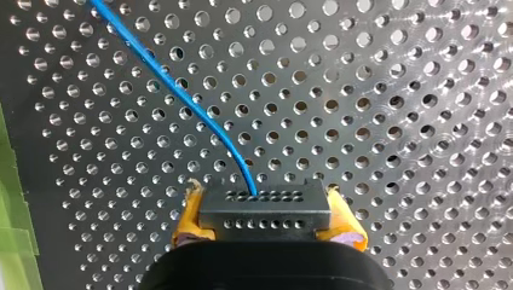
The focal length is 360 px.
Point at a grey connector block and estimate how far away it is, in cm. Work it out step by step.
Position in the image: (282, 214)
Edges: (200, 209), (329, 209)
Span in pixels = 329 - 200 = 129 px
Real span: about 4.3 cm
Distance from the camera = focal length * real span / span in pixels = 360 * 4.3 / 129 = 12.0 cm
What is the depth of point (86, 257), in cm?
30.9
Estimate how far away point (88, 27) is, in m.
0.243
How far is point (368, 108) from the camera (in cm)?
23.8
